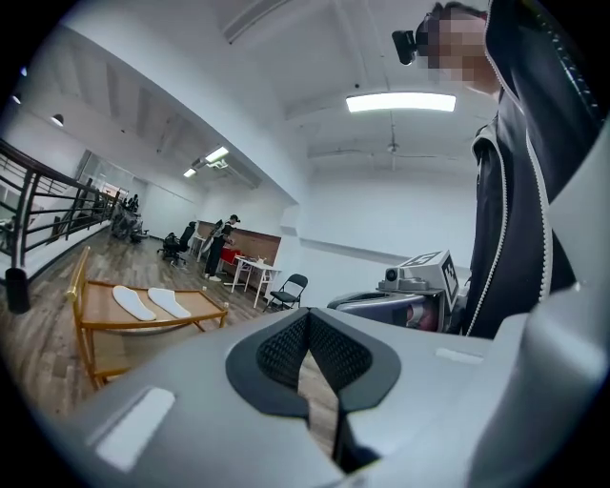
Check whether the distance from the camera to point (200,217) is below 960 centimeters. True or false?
true
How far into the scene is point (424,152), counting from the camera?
Estimated at 181.5 centimeters.
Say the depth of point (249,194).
Its depth is about 418.0 centimeters.
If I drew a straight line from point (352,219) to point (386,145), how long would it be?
My estimate is 149.7 centimeters.
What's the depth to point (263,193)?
Close to 389.1 centimeters.
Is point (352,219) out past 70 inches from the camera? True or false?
true
